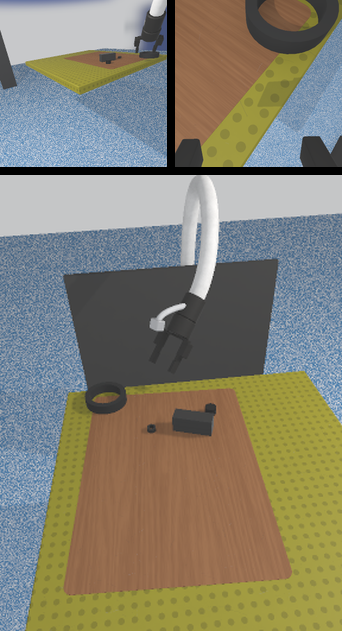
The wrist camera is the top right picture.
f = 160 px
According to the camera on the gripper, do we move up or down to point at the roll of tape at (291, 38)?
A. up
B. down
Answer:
A.
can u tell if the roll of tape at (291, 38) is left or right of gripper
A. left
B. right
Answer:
B.
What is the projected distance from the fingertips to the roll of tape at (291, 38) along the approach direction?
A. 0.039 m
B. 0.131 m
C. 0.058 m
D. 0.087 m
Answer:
D.
